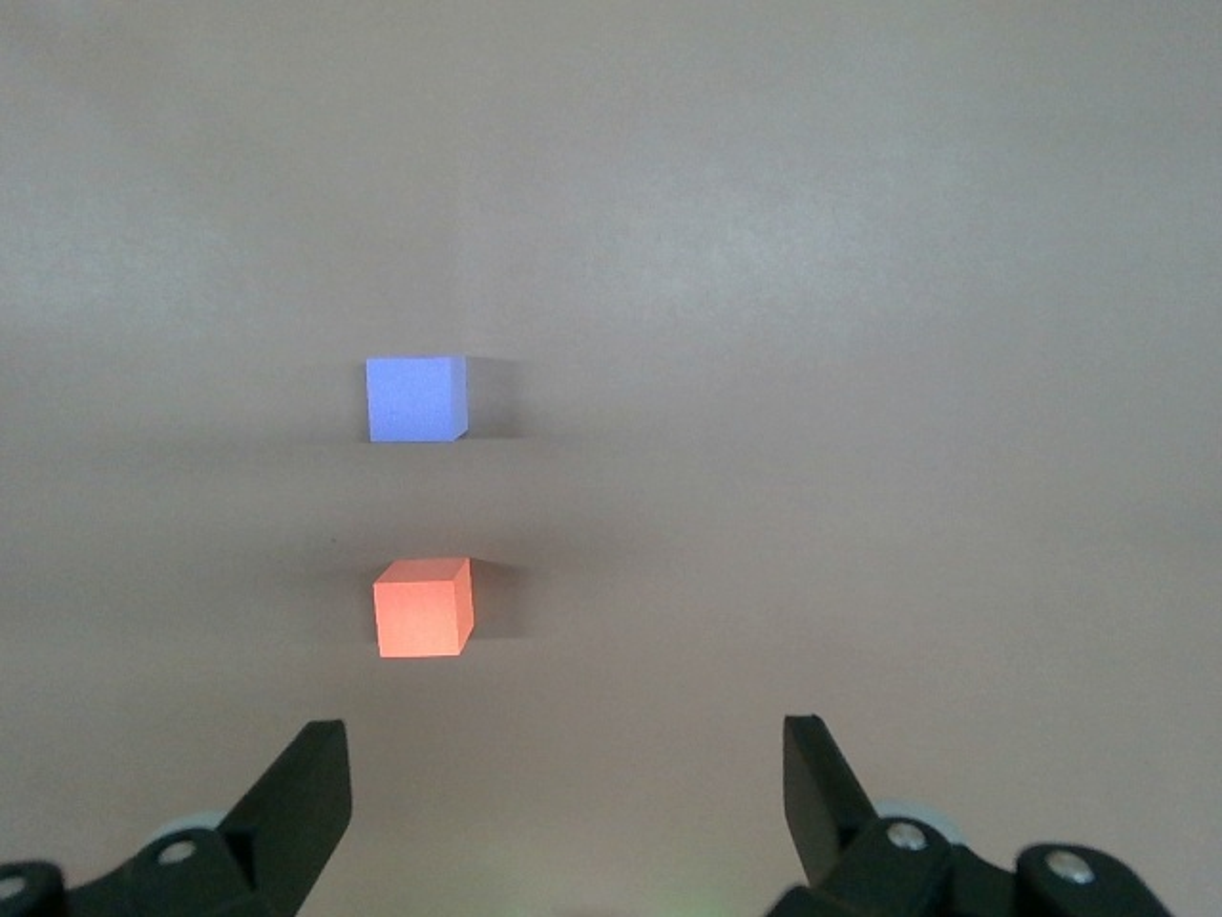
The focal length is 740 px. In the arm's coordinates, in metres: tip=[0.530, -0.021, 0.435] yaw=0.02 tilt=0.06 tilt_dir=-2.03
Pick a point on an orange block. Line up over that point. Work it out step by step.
Orange block: pixel (422, 597)
Where the gripper would land: (611, 445)
Gap right in the image ≈ -0.142 m
Gap up in the image ≈ -0.104 m
Image right, in the arm's axes = (cos(yaw), sin(yaw)) = (cos(0.02), sin(0.02)) = (1.000, 0.020)
Image up, in the arm's axes = (-sin(yaw), cos(yaw)) = (-0.020, 1.000)
Move = gap right × image right + gap up × image up = -0.142 × (1.000, 0.020) + (-0.104) × (-0.020, 1.000) = (-0.140, -0.107) m
New position = tip + move = (0.530, -0.021) + (-0.140, -0.107) = (0.390, -0.128) m
Distance to move = √((-0.140)² + (-0.107)²) = 0.176 m
Lined up before the move (within 0.02 m)? 0.176 ≥ 0.02, so no
